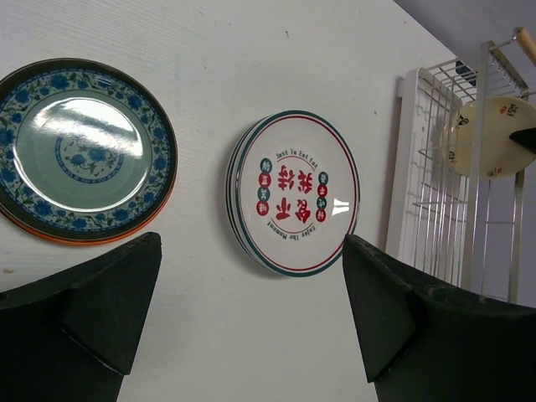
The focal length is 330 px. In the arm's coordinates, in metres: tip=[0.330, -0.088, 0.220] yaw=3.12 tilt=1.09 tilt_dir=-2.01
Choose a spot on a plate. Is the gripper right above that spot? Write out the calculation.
Plate: pixel (88, 146)
Going straight down, the gripper lands at: (125, 231)
Gap right in the image ≈ -0.039 m
Gap up in the image ≈ 0.073 m
Image right, in the arm's axes = (cos(yaw), sin(yaw)) = (cos(3.12), sin(3.12)) = (-1.000, 0.022)
Image up, in the arm's axes = (-sin(yaw), cos(yaw)) = (-0.022, -1.000)
Move = gap right * image right + gap up * image up = -0.039 * (-1.000, 0.022) + 0.073 * (-0.022, -1.000) = (0.037, -0.074) m
New position = tip + move = (0.330, -0.088) + (0.037, -0.074) = (0.367, -0.162) m
Distance to move = sqrt(0.037^2 + (-0.074)^2) = 0.083 m
Lined up (within 0.02 m)? 0.083 >= 0.02, so no
